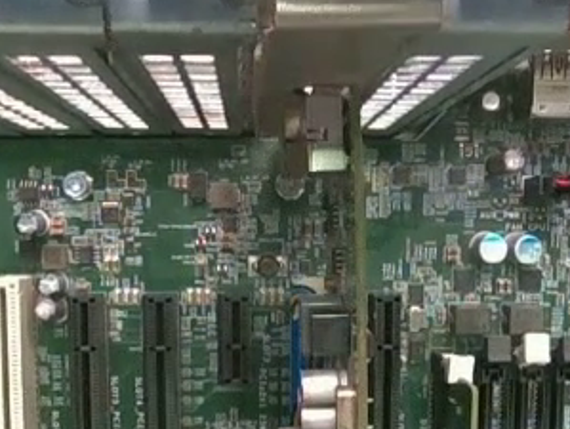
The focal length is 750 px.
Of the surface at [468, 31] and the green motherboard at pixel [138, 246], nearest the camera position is the surface at [468, 31].
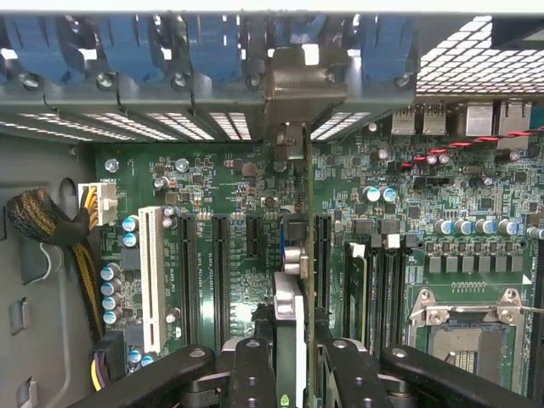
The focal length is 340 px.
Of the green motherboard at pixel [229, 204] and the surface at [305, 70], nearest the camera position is the surface at [305, 70].
